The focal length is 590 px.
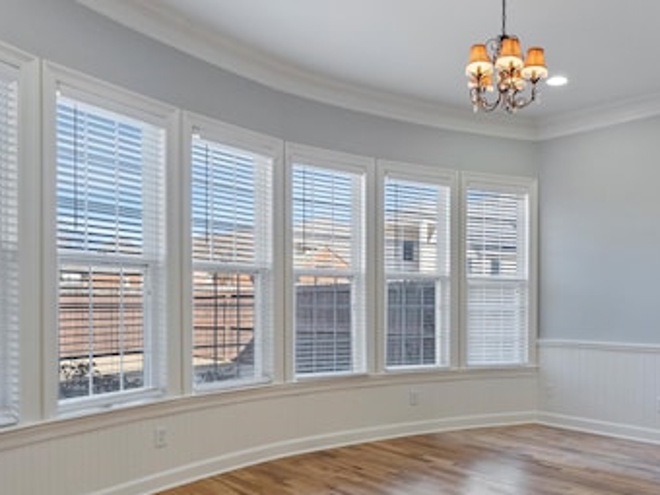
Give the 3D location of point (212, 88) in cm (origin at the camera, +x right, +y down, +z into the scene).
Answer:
(-78, -110, 441)

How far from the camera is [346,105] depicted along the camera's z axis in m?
5.16

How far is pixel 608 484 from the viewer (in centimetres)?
367

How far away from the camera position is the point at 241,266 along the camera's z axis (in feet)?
14.7

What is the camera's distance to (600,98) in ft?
16.6

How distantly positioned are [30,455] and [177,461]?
0.99 m

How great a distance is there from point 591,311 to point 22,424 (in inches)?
179

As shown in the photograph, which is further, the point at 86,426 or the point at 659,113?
the point at 659,113

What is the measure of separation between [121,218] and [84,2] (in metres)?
1.22

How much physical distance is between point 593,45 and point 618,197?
1.67 meters

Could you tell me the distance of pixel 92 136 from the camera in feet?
12.4

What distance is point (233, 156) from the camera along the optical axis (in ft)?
15.0

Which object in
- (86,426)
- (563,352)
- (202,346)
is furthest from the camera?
(563,352)

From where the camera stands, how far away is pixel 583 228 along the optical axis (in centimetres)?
541

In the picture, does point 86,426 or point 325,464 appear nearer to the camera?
point 86,426

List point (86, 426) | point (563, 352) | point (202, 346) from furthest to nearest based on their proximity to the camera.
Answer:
point (563, 352)
point (202, 346)
point (86, 426)

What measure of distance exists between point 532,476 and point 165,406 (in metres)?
2.57

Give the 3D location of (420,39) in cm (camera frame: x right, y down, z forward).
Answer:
(65, -144, 415)

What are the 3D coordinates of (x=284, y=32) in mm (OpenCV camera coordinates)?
(-273, -1454, 4214)

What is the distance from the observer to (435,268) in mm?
5495

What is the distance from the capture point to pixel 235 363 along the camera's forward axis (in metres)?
4.50

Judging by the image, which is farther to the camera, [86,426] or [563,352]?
[563,352]

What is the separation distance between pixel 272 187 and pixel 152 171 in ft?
3.16
